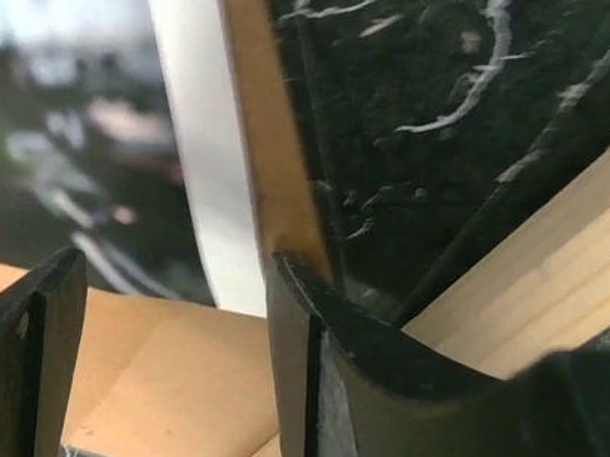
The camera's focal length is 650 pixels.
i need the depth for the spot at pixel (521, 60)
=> 4.5 inches from the camera.
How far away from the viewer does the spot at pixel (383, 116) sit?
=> 5.1 inches, roughly.
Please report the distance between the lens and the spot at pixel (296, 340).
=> Close to 4.1 inches.
